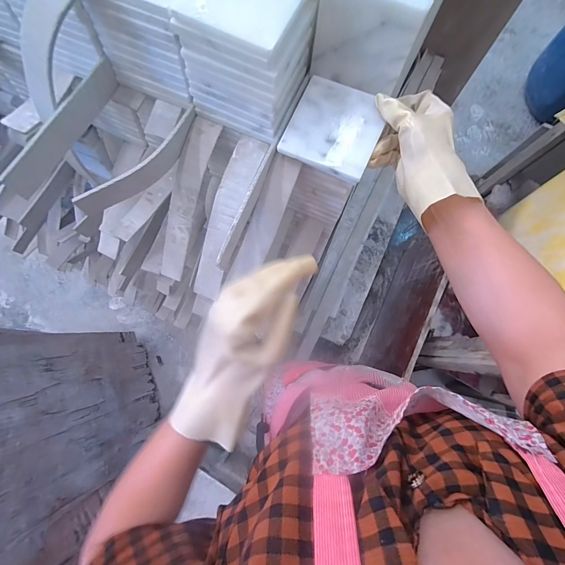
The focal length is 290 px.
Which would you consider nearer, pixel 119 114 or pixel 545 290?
pixel 545 290

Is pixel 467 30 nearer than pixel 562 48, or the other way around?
pixel 467 30

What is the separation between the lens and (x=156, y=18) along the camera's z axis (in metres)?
0.268

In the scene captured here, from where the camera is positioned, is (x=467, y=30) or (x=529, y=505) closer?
(x=529, y=505)

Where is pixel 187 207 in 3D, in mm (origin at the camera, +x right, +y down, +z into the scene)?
(-126, -99, 382)

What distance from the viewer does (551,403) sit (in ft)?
0.692

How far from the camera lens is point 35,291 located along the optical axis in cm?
133.3

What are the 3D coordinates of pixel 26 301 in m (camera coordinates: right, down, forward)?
(-1.195, 0.088, 1.347)

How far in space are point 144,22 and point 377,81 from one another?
0.244m

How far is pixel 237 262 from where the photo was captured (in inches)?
15.00

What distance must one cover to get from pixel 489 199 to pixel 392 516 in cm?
124.5

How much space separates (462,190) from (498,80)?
6.124ft

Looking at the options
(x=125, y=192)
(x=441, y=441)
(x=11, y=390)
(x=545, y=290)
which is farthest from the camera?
(x=11, y=390)

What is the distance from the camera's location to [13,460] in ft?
2.099

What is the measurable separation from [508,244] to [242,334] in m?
0.252

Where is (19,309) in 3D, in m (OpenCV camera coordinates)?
(-1.208, 0.123, 1.324)

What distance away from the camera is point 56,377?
816 millimetres

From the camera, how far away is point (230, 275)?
384 mm

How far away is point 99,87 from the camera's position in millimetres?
340

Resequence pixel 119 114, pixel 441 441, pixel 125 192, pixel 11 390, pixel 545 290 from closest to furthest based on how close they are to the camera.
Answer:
pixel 441 441 < pixel 545 290 < pixel 125 192 < pixel 119 114 < pixel 11 390

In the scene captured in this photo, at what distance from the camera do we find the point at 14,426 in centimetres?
66.6

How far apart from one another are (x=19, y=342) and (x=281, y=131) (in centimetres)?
87.3

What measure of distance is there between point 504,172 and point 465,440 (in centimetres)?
122.7
